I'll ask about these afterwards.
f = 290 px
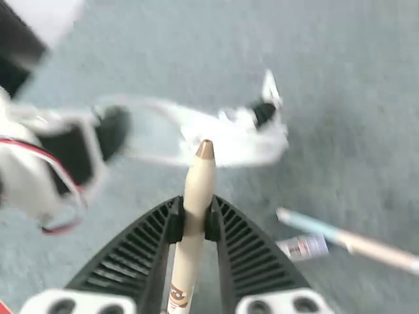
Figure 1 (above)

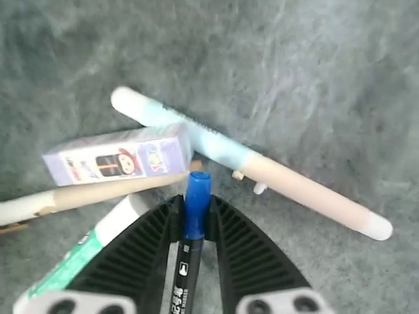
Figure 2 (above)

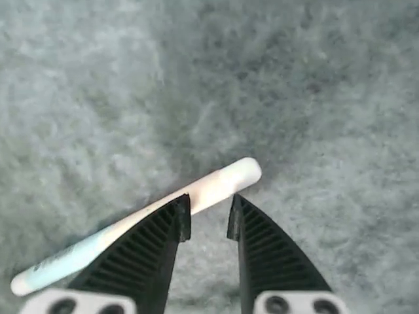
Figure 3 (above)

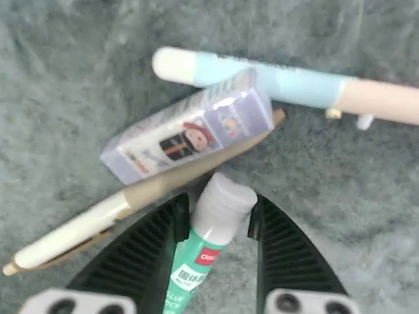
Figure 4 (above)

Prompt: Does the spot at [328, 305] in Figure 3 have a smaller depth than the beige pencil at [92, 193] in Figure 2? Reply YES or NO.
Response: YES

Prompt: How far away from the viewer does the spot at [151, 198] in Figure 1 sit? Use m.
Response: approx. 0.39 m

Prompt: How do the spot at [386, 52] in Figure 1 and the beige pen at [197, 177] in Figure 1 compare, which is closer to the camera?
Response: the beige pen at [197, 177] in Figure 1

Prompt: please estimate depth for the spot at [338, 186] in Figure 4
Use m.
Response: approx. 0.12 m

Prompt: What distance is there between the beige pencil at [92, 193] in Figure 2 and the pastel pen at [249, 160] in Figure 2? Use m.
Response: approx. 0.07 m

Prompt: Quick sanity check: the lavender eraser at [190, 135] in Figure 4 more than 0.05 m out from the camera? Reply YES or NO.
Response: YES

